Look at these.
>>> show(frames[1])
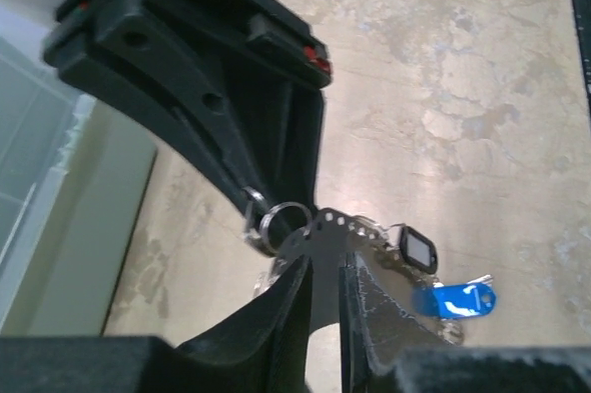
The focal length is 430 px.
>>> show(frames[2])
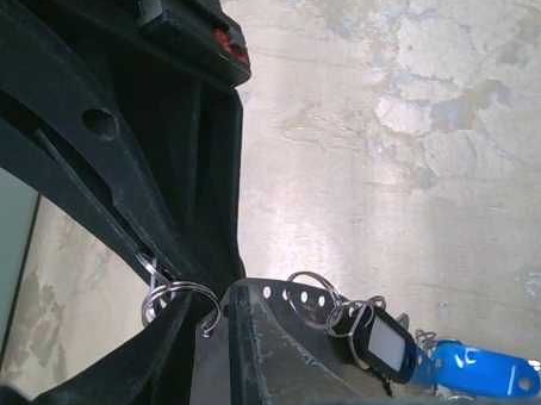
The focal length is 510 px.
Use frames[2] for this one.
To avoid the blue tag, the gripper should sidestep left.
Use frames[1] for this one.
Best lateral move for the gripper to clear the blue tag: left.
